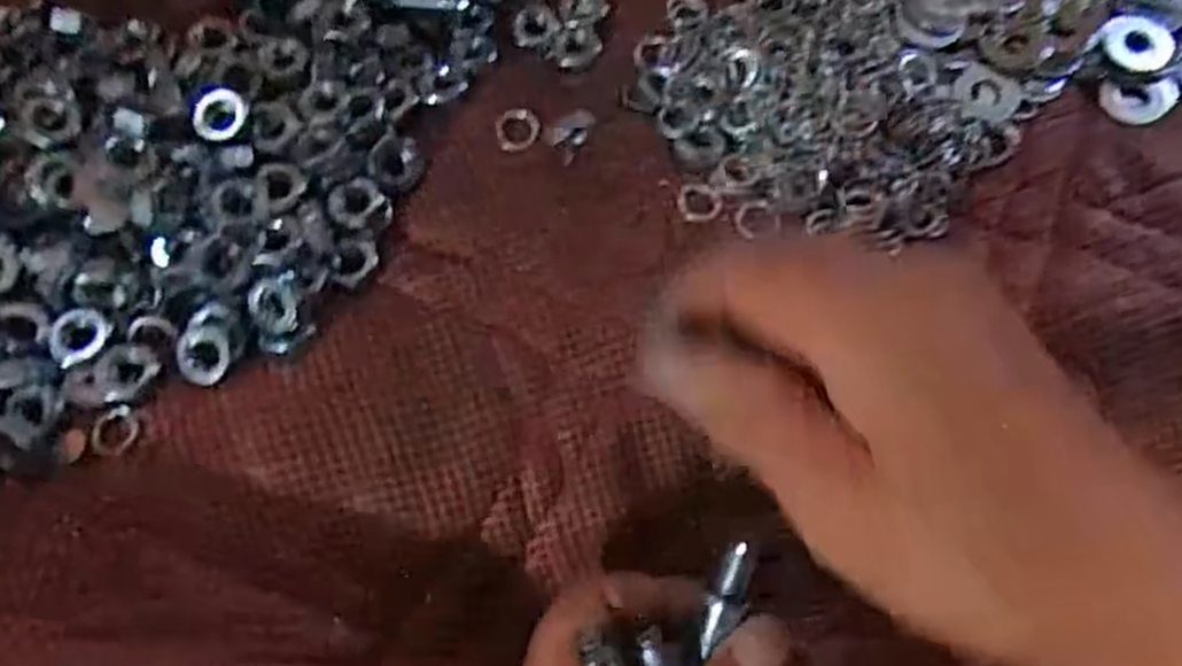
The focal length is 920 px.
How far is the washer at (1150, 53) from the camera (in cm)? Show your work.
Edge pixels: (1101, 42), (1175, 42)
True span ≈ 2.5 cm
Apparent span = 1175 - 1101 = 74 px
Depth = focal length · true span / apparent span = 920 · 2.5 / 74 = 31.1 cm
